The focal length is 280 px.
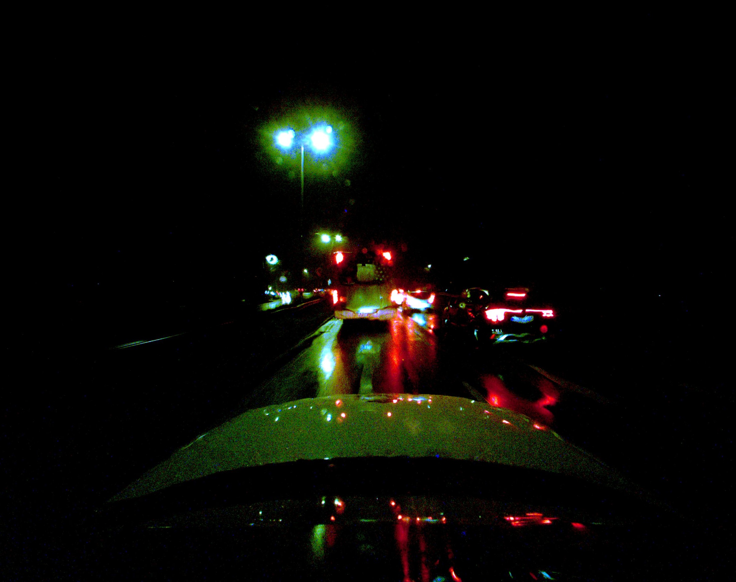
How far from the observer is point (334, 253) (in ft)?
35.5

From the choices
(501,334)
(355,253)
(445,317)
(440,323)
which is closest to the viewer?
(501,334)

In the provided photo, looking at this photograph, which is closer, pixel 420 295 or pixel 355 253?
pixel 355 253

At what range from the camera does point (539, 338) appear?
593 centimetres

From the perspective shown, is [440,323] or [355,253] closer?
[355,253]

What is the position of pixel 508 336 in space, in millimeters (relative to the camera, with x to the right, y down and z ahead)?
(2951, 1016, 6003)

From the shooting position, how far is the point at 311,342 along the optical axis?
326 inches

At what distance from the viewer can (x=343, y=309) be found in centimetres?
1086

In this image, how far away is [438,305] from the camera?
17.9 meters

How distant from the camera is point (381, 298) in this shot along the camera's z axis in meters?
10.9

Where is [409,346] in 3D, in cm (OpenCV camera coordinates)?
(97, 150, 729)

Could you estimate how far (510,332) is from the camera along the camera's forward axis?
19.6 feet

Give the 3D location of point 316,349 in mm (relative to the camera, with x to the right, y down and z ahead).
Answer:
(-1476, 1561, 7217)

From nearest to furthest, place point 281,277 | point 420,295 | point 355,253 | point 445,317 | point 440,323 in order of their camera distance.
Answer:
point 445,317
point 355,253
point 440,323
point 420,295
point 281,277

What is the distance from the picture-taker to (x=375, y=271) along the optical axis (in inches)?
427

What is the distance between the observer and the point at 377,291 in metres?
10.9

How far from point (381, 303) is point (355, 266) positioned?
1753 millimetres

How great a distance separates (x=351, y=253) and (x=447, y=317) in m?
4.37

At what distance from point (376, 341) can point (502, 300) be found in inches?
224

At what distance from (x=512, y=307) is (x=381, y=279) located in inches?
220

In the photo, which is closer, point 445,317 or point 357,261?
point 445,317

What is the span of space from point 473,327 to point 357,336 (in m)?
5.11

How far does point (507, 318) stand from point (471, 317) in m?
0.97
